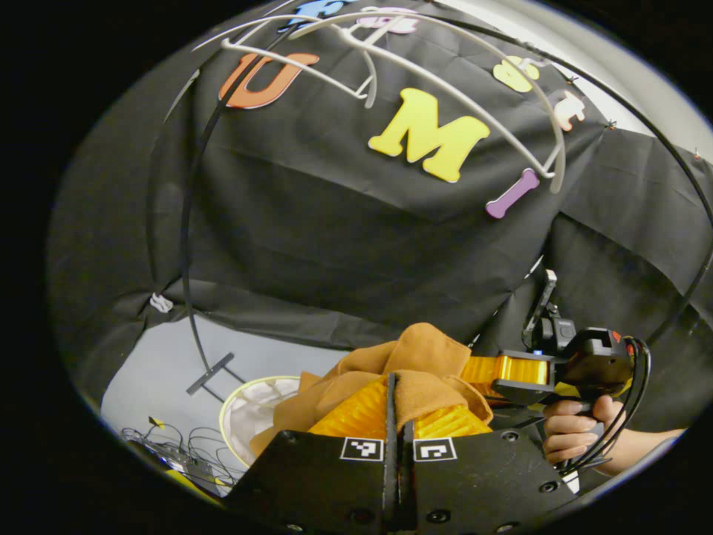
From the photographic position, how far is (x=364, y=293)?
0.907 meters

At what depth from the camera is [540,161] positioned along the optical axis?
1.966ft

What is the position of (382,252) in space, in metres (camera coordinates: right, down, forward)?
(0.089, -0.059, 0.803)

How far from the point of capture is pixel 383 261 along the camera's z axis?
823 millimetres

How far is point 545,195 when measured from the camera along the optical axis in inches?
25.39

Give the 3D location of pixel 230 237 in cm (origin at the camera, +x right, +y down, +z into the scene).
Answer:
(-45.4, -12.0, 76.0)

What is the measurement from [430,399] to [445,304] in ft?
3.099

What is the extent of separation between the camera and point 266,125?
0.554m

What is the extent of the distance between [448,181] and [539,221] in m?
0.421

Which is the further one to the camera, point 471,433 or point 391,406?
point 391,406

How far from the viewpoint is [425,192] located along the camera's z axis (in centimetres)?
68.3

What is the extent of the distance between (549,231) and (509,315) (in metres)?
0.476

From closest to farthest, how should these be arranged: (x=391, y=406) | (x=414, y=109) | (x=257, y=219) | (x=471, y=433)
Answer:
(x=471, y=433) → (x=391, y=406) → (x=414, y=109) → (x=257, y=219)

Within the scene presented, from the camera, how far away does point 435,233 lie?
77.6 centimetres

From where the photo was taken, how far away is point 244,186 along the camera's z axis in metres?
0.657

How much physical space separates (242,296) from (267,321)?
0.165 m

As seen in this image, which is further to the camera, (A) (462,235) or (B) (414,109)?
(A) (462,235)

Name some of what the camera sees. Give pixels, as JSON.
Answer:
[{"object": "black rail", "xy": [184, 223]}, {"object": "grey floor", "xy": [165, 371]}, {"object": "brown garment", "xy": [403, 371]}]
